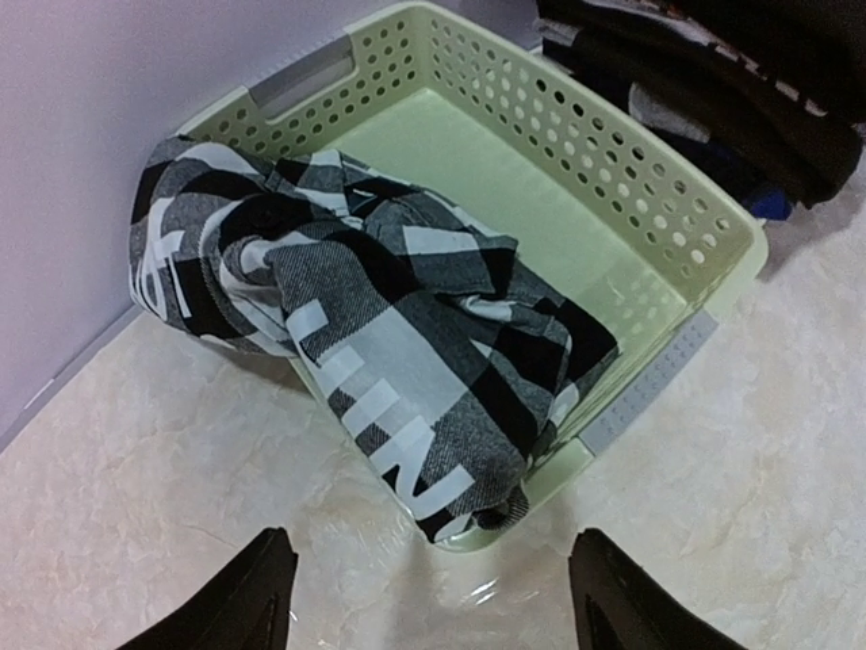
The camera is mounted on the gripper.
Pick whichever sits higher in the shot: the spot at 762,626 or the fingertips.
The fingertips
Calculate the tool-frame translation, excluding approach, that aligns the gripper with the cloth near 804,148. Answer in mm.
183 mm to the right, 94 mm up
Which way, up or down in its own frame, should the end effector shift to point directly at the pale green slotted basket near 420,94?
Up
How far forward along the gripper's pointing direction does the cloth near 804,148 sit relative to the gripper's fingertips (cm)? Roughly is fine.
Roughly 12 cm
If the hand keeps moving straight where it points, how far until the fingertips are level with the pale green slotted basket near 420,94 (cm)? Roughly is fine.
Roughly 33 cm
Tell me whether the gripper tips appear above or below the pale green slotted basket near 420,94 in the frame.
Below
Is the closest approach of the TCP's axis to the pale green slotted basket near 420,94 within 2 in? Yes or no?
No
